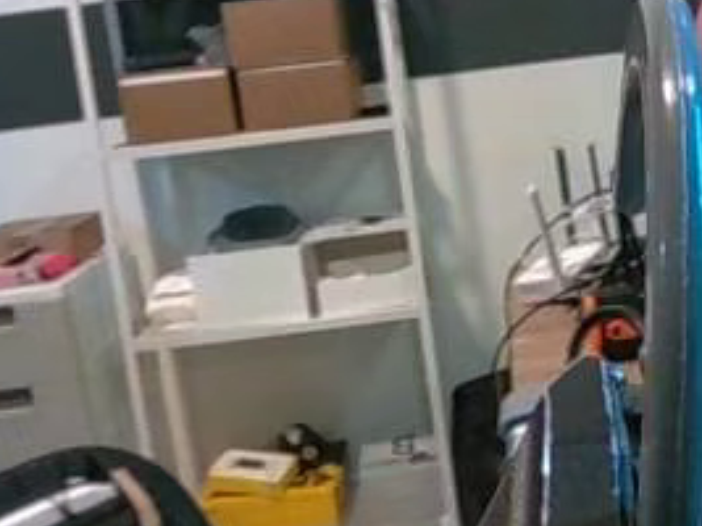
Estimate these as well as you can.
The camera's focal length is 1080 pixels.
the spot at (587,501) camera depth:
7.8 centimetres
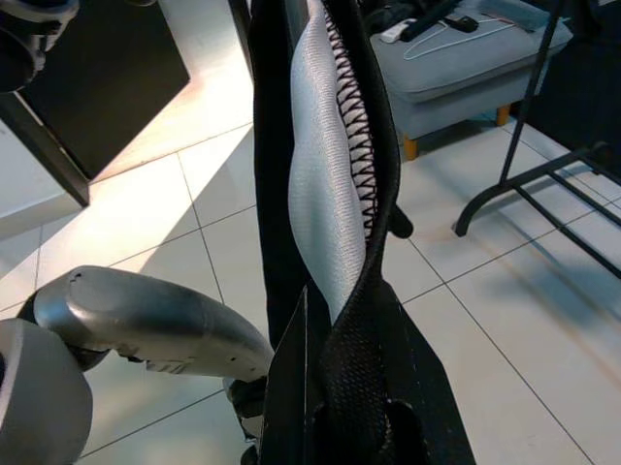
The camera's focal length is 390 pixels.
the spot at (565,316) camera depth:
86.5 centimetres
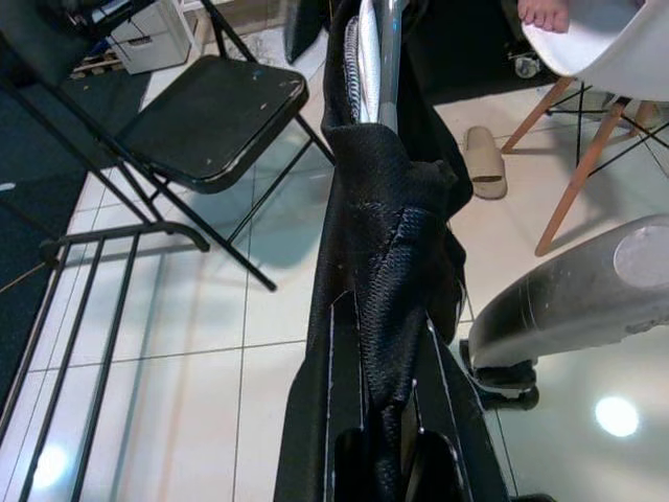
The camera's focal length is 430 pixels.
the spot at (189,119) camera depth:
92.5 centimetres
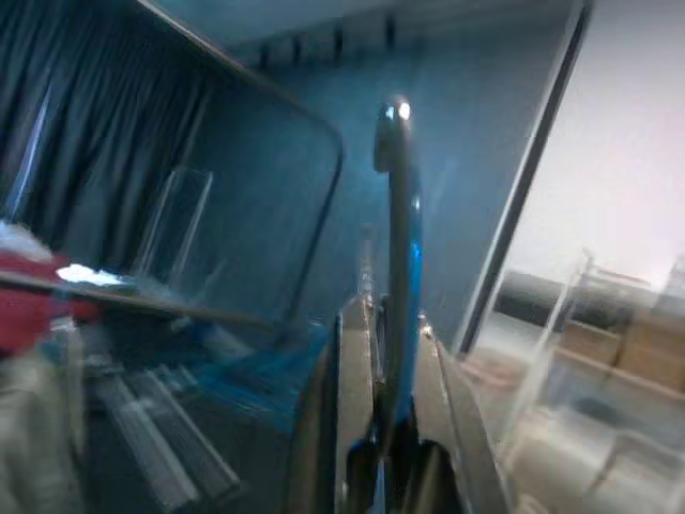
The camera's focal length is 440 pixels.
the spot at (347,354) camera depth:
8.0 centimetres
